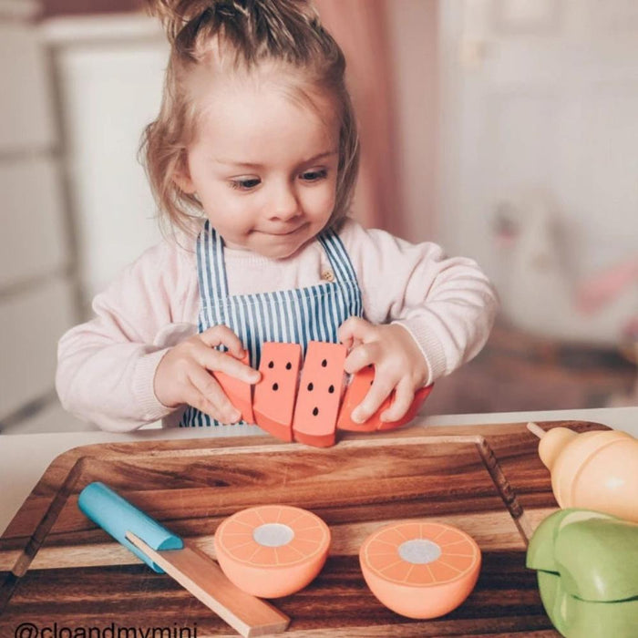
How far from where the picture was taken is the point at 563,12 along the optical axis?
2264 millimetres

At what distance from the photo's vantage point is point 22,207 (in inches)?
72.6

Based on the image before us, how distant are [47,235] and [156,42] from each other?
21.7 inches

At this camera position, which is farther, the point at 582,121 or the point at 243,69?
the point at 582,121

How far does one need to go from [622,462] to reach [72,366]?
51 centimetres

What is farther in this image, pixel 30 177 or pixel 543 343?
pixel 543 343

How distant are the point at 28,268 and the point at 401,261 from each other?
1314mm

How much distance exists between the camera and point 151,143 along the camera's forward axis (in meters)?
0.80

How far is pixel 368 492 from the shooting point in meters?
0.59

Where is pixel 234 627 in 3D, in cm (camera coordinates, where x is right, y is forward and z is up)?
(-5, 45, -18)

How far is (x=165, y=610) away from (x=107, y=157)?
170 cm

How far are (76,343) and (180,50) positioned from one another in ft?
0.99

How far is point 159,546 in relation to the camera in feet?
1.65

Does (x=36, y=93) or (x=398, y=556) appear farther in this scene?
(x=36, y=93)

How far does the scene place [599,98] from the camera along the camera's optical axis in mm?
2277

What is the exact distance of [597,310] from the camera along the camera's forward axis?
7.78 feet

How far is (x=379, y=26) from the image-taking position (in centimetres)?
223

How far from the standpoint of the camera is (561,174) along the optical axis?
235cm

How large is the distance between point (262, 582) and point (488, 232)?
6.86 ft

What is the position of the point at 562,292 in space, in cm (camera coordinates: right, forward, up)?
(75, 235, 8)

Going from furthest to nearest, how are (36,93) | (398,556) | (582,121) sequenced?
(582,121) → (36,93) → (398,556)

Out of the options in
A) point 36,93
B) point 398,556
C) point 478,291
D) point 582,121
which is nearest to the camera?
point 398,556

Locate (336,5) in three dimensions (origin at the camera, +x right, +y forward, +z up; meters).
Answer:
(0.05, 2.04, 0.83)
